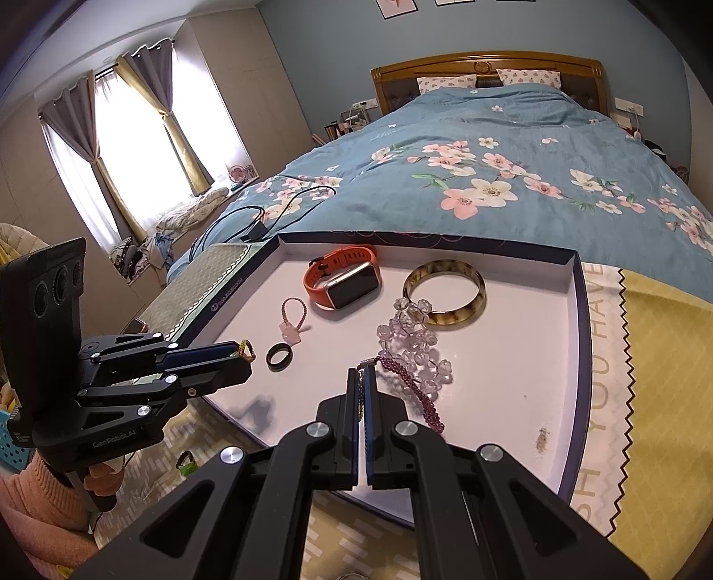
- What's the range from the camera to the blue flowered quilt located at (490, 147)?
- About 58.9 centimetres
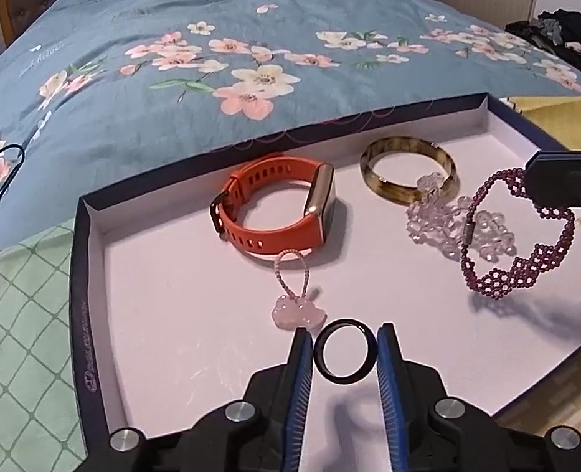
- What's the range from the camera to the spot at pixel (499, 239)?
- About 19.2 centimetres
